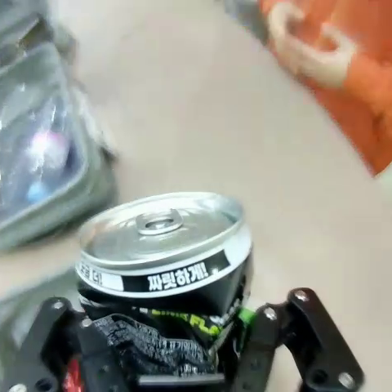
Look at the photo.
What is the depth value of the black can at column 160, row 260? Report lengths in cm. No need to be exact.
9 cm

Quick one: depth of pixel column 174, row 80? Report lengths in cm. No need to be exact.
50 cm

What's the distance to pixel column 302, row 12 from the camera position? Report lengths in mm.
430 mm

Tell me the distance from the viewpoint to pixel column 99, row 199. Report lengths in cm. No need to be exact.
35 cm

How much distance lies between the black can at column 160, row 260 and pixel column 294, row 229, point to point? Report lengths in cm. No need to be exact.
31 cm

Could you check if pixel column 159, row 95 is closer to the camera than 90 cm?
yes

